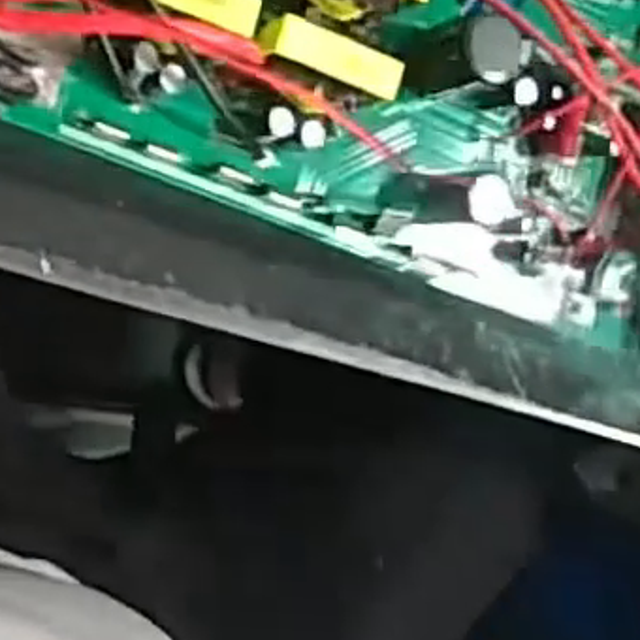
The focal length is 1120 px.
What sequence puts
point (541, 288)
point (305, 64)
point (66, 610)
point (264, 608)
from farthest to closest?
point (264, 608) > point (66, 610) > point (541, 288) > point (305, 64)

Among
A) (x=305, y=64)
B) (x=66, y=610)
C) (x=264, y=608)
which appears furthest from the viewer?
(x=264, y=608)

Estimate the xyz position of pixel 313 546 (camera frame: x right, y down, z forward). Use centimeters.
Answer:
(-0.5, 11.7, 59.9)

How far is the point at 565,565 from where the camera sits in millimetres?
1073

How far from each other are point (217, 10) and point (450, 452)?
1.199ft

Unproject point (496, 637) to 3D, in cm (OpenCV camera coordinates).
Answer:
(16.0, 29.2, 110.4)

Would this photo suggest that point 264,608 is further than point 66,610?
Yes

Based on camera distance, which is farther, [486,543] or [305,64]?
[486,543]

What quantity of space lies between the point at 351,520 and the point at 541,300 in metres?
0.24

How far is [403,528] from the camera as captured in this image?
61.2 cm

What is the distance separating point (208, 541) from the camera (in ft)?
2.00

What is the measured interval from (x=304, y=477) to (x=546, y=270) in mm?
246

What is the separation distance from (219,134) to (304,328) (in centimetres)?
9.5

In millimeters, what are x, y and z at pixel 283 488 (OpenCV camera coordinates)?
(-20, 88, 604)

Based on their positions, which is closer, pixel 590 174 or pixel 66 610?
pixel 590 174

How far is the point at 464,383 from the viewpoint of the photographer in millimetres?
430

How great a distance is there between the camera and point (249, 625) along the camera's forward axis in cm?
59.7

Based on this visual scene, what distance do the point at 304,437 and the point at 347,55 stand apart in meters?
0.31

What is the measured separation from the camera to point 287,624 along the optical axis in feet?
1.95

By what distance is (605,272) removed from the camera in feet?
1.36

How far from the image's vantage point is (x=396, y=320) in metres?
0.42

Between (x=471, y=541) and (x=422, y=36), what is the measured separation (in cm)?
33.8

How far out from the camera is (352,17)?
354 mm
